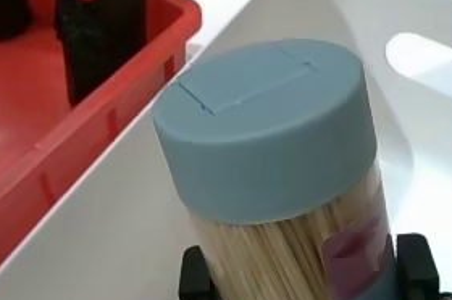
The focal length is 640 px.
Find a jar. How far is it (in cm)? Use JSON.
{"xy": [265, 128], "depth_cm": 11.8}
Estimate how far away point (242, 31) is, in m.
0.29
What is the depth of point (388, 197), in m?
0.36
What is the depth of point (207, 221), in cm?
13.1
